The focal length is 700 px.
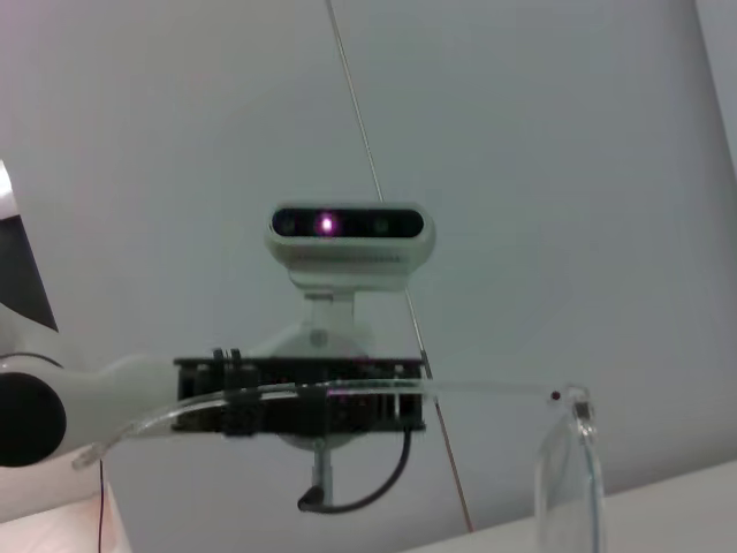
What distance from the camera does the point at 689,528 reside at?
25.79 inches

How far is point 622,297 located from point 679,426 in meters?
0.16

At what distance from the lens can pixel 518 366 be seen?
0.77m

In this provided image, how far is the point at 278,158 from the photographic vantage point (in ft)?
2.40

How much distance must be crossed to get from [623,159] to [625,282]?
5.15 inches

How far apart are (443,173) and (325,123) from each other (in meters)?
0.13

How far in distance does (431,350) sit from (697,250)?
302 millimetres

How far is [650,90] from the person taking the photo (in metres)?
0.72

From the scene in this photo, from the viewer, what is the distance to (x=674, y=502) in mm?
709

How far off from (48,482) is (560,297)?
11.007 feet

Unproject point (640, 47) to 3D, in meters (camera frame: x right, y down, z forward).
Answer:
(0.270, -0.235, 0.719)

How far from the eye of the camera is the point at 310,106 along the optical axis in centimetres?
72.3

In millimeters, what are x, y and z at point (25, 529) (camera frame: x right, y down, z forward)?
(-1546, 1109, 3103)

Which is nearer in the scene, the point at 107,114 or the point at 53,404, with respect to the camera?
the point at 53,404

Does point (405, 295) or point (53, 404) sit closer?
point (53, 404)

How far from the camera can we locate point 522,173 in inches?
28.97

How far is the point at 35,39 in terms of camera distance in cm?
71.3

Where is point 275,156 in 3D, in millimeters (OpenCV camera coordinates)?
(-105, -128, 730)

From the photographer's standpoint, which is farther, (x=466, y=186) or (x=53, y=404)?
(x=466, y=186)

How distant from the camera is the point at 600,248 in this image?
0.75 metres

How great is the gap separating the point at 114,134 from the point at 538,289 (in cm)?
47.4
